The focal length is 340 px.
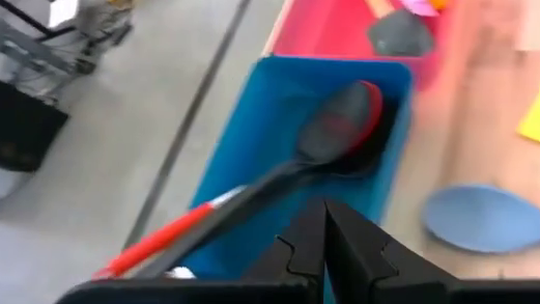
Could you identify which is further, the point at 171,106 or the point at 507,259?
the point at 171,106

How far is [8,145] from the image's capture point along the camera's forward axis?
7.225 feet

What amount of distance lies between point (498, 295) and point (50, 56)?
3.10 meters

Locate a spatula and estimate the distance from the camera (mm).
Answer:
(394, 28), 364 mm

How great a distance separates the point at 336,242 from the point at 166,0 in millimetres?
2724

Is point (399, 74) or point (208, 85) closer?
point (399, 74)

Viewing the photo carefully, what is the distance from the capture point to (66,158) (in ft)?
7.46

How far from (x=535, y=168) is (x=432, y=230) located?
106 millimetres

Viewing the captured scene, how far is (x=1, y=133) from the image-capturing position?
85.00 inches

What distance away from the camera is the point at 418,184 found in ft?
1.05

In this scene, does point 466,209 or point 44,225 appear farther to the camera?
point 44,225

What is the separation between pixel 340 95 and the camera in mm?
359

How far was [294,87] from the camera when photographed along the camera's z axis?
1.391 ft

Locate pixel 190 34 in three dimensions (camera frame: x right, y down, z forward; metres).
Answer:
(-0.502, -0.743, 2.158)

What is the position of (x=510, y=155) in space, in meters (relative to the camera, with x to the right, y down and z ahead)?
(0.220, 0.003, 0.290)

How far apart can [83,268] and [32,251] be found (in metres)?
0.50

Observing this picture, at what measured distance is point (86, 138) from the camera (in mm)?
2254

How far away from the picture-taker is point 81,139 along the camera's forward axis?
228.6 cm
